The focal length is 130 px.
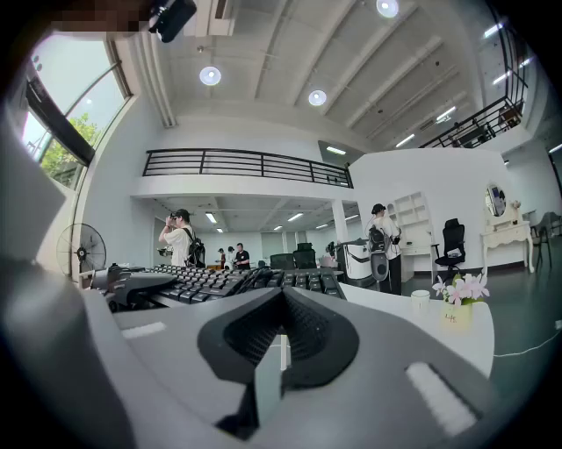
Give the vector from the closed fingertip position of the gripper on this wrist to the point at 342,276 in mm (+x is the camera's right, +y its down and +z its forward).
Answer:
(1389, 1202, 2688)

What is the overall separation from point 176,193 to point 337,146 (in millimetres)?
6384

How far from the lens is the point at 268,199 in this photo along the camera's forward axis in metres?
3.74

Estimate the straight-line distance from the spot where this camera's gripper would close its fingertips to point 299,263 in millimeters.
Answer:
2654

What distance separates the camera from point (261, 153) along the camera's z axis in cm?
329.6

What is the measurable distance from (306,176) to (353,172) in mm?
1739

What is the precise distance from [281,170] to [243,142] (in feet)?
4.45

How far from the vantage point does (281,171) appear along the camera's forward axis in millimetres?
3511

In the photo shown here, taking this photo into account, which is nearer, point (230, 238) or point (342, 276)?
point (342, 276)

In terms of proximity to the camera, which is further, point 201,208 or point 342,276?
point 201,208

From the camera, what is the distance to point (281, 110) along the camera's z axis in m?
3.81

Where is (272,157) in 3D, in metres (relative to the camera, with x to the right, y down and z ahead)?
(-0.303, -1.851, 3.492)

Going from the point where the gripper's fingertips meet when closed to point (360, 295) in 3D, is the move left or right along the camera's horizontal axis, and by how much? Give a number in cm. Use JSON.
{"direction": "right", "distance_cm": 51.0}

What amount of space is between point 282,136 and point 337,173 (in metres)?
2.23

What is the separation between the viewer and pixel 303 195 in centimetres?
335.6

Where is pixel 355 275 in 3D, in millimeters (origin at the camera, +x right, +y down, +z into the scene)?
(1593, 1179, 2607)

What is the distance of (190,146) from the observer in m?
2.74

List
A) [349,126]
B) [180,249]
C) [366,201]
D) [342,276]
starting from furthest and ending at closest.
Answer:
[349,126]
[366,201]
[342,276]
[180,249]

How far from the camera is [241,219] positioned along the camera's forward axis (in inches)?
214.01

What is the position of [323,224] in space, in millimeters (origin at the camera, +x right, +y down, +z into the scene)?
(2256, 118, 7227)

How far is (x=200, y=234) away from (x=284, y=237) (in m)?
4.42

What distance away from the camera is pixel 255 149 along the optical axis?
340.8 centimetres

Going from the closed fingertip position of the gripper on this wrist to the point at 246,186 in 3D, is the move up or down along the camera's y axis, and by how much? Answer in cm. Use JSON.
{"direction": "up", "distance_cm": 87.7}

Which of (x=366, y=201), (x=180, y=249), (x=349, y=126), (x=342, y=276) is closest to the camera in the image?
(x=180, y=249)

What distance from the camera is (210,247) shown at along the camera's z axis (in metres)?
5.94

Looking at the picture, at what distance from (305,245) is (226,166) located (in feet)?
8.84
